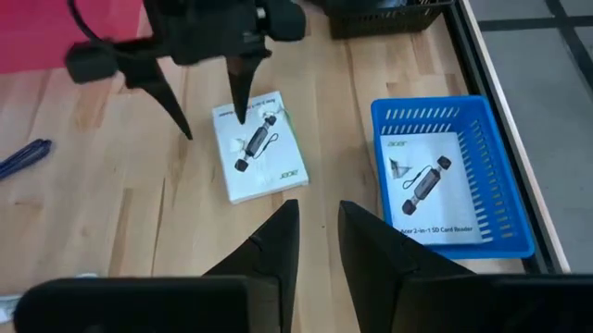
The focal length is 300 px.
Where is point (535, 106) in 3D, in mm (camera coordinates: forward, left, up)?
(1257, -1013, 244)

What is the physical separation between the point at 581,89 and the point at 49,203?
1810mm

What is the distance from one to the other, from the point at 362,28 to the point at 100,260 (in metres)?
0.400

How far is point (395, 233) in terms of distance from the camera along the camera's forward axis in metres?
0.079

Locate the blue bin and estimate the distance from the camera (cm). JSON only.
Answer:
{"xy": [506, 204], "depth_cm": 26.2}

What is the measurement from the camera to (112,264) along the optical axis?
30.0 centimetres

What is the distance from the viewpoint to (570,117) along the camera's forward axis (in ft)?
4.042

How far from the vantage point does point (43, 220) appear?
321 mm

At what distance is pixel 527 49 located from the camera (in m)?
1.371

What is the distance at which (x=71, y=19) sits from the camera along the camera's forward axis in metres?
0.437

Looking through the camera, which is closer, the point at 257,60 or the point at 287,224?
the point at 287,224

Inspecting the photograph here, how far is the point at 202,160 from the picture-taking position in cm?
34.2

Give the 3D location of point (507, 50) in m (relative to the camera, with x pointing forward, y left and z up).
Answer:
(1.373, -0.978, 0.526)

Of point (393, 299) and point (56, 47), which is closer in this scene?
point (393, 299)

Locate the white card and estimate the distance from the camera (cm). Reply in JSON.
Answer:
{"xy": [258, 158], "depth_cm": 32.3}

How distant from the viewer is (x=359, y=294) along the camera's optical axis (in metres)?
0.085

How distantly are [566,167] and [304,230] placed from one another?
1.343 m

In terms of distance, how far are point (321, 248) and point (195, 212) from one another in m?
0.135

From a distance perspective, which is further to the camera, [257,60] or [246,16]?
[257,60]
